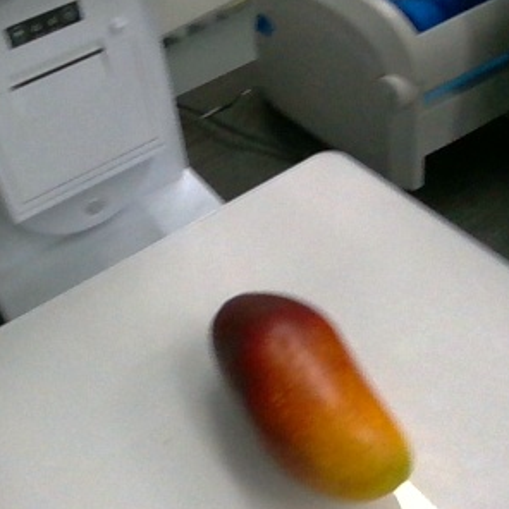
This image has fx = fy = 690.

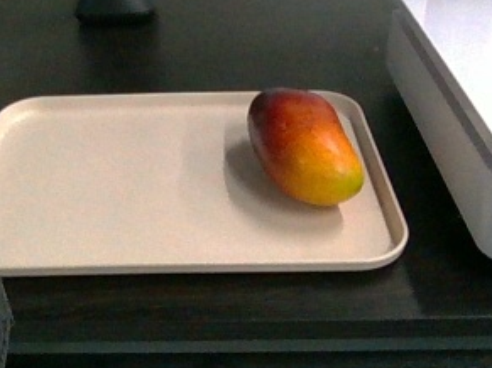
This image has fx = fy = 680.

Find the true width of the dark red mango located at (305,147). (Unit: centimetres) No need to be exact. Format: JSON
{"value_cm": 6}
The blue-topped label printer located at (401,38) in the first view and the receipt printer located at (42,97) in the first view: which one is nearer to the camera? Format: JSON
{"value": "receipt printer"}
